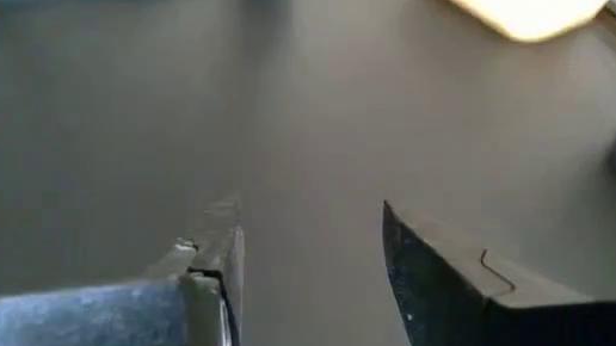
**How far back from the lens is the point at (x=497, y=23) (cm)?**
~41.8 centimeters

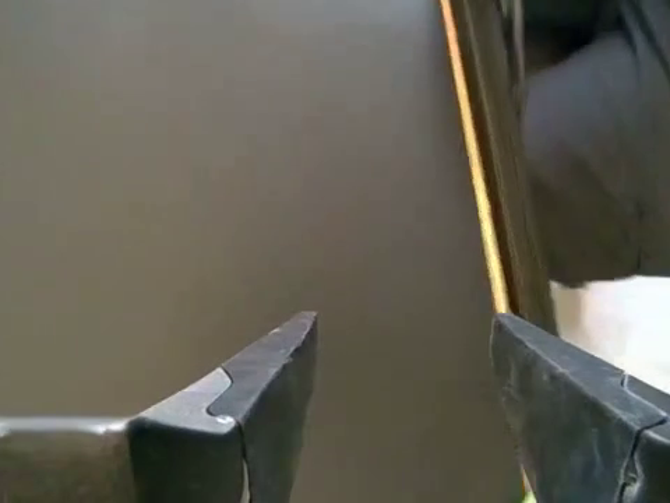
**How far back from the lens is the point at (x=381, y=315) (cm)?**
~23.3 centimeters

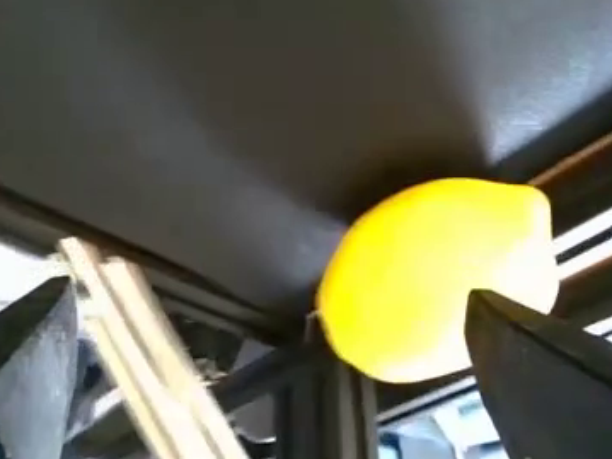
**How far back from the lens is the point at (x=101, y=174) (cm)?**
~17.8 centimeters

